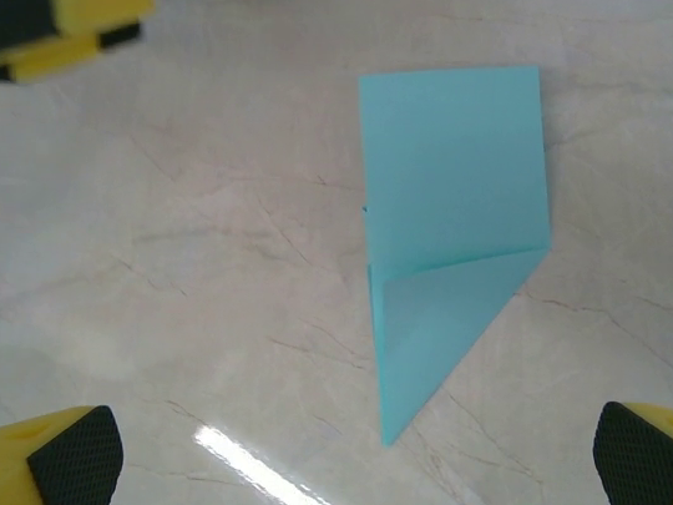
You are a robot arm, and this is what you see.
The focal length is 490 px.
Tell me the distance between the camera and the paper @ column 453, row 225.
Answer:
24.9 centimeters.
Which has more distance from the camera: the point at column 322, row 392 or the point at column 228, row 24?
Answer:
The point at column 228, row 24.
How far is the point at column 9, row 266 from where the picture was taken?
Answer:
36.9 centimeters.
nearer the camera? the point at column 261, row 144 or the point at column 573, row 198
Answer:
The point at column 573, row 198.
